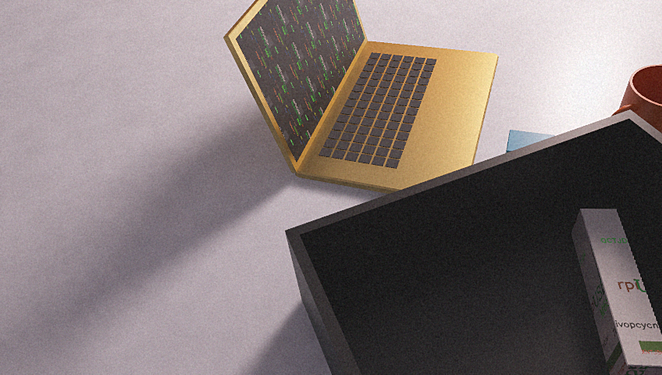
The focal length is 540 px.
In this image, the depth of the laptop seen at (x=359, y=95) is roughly 832 mm.
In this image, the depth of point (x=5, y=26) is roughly 1139 mm.
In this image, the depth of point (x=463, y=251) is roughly 622 mm.
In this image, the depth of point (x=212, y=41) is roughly 1014 mm.
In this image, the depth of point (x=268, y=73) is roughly 671 mm.
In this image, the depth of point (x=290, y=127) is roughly 716 mm.
